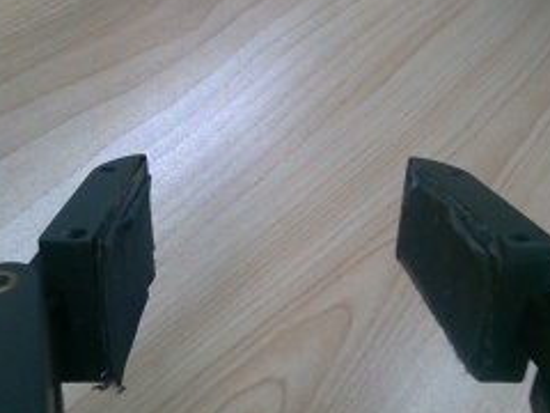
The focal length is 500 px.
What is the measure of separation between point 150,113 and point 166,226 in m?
0.045

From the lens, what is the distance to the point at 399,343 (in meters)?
0.182

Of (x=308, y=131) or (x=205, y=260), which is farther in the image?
(x=308, y=131)

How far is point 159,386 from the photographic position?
150 mm

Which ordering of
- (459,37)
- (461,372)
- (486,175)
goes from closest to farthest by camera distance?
(461,372)
(486,175)
(459,37)

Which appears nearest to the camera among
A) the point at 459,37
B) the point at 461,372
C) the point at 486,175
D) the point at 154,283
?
the point at 154,283

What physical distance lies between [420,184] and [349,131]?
0.109 meters

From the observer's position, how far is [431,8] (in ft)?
0.852

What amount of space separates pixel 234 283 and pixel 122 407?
5.2 centimetres

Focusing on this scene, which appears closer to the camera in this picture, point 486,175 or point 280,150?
point 280,150

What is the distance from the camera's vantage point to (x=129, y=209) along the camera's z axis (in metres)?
0.091

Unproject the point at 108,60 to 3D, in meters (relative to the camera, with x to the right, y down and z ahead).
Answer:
(-0.064, -0.056, 0.187)

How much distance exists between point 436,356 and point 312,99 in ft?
0.367

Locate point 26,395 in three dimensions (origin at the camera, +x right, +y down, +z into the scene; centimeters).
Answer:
(-2.8, 2.1, 5.4)

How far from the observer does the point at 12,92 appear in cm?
16.9

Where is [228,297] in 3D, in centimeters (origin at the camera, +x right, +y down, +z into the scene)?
(-1.6, 3.1, 16.8)

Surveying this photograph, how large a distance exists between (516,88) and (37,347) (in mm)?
260

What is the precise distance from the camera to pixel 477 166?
0.227 m

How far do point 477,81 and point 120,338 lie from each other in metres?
0.223

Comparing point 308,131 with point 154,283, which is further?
point 308,131

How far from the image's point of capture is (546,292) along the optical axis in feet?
0.268

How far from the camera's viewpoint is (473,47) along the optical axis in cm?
25.9

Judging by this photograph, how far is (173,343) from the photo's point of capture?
0.156m
